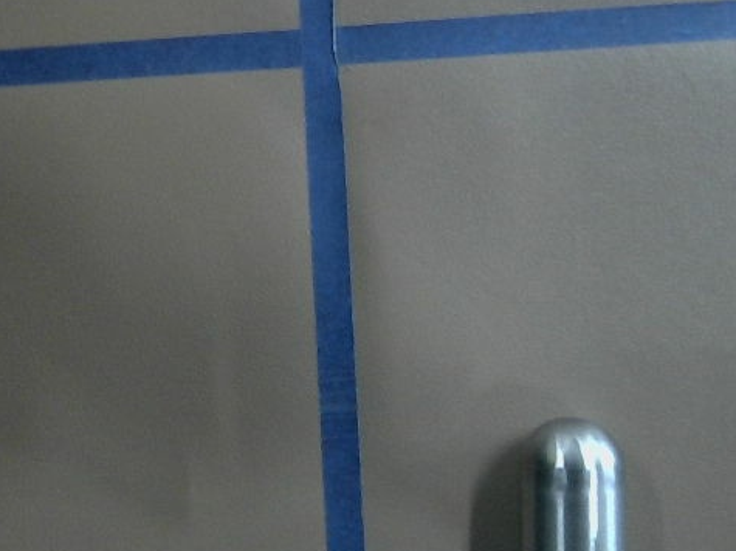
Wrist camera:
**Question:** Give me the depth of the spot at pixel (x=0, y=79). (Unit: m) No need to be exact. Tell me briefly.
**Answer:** About 0.20 m.

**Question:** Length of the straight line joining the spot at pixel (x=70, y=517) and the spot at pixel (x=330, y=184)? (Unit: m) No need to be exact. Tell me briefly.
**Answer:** Close to 0.11 m.

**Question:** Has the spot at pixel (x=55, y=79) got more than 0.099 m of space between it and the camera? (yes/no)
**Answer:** Yes.

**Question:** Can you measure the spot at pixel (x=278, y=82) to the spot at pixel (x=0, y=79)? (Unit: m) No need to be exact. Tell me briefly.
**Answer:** Just about 0.07 m.

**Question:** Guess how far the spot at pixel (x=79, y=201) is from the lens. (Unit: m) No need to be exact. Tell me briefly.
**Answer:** I'd estimate 0.19 m.

